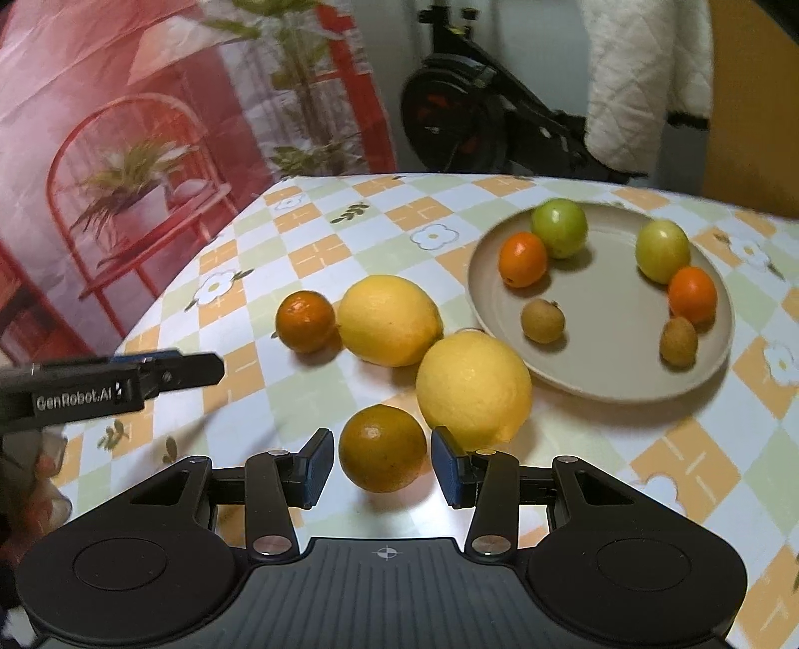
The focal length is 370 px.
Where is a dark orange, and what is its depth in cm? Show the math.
Location: (382, 448)
Endpoints: (342, 470), (422, 428)
Span in pixels = sqrt((422 - 342)^2 + (470 - 428)^2) = 90 px
True span: about 3.5 cm
Depth = focal length * true span / span in pixels = 370 * 3.5 / 90 = 14.4 cm
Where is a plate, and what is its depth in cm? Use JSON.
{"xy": [609, 345], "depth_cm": 20.4}
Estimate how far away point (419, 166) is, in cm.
138.8
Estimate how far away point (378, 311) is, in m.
0.211
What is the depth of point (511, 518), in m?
0.064
